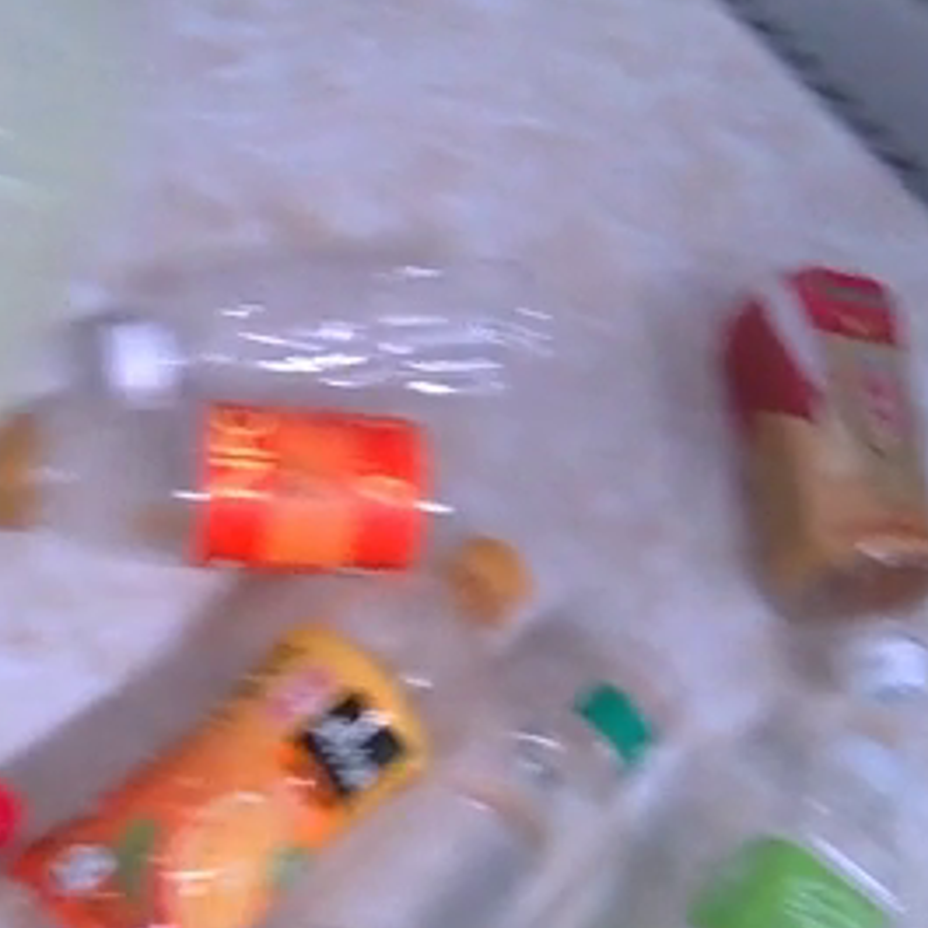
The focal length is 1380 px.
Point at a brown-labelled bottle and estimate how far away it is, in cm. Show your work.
Pixel: (831, 449)
Opposite edges: (793, 272), (864, 614)
Size in pixels = sqrt((864 - 793)**2 + (614 - 272)**2) = 349 px
Physical size ~ 14.5 cm
Distance = focal length * physical size / size in pixels = 1380 * 14.5 / 349 = 57.3 cm
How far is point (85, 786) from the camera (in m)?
0.443
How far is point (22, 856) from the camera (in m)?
0.381
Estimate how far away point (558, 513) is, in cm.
55.7
